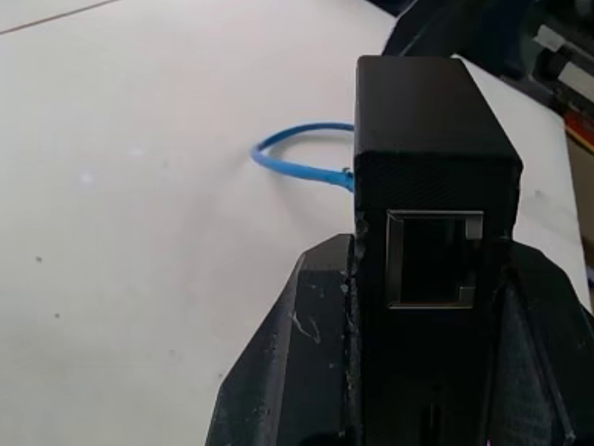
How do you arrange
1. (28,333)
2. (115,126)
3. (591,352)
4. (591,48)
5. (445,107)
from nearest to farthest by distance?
(591,352) → (445,107) → (591,48) → (28,333) → (115,126)

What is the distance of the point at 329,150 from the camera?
0.385 meters

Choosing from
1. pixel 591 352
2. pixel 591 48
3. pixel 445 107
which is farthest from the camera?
pixel 591 48

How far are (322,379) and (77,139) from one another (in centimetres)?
26.4

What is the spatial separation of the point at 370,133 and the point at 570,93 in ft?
0.322

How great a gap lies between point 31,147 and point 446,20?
0.205m

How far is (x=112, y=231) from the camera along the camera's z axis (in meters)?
0.265

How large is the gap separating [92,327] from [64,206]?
6.2cm

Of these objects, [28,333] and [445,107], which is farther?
[28,333]

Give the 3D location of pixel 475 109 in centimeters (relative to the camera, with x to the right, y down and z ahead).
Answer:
(2.7, -1.7, 8.9)

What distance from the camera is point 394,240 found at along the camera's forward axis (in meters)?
0.078

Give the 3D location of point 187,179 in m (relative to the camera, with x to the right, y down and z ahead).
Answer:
(-0.054, -0.022, 0.310)

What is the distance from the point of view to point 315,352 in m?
0.066

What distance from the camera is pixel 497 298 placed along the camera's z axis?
0.079m

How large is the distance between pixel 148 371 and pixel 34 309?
46 mm

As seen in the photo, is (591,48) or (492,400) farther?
(591,48)

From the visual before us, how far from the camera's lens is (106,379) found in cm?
21.5

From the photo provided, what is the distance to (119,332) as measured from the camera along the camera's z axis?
0.231 meters

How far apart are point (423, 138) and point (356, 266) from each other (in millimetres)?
19

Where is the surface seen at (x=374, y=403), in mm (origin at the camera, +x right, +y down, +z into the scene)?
(11, 26, 85)

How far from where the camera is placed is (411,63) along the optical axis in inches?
4.27

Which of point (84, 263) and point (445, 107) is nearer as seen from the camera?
point (445, 107)

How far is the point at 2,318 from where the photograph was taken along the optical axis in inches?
8.54
